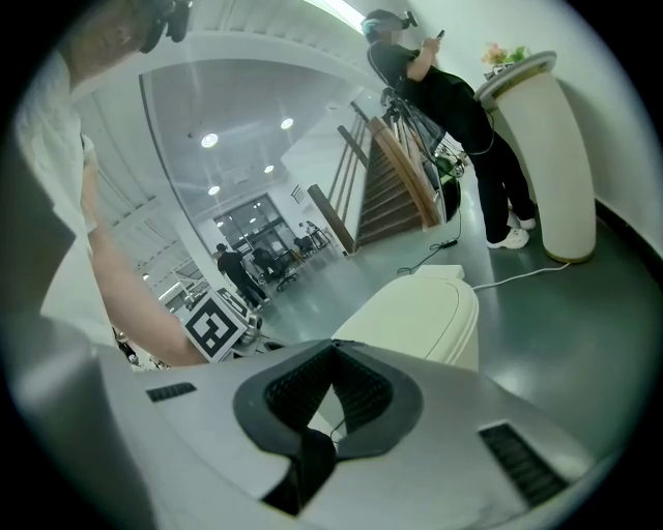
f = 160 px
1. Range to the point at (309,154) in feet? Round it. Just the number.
9
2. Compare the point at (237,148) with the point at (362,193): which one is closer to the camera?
point at (362,193)
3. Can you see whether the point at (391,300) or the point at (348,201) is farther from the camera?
point at (348,201)
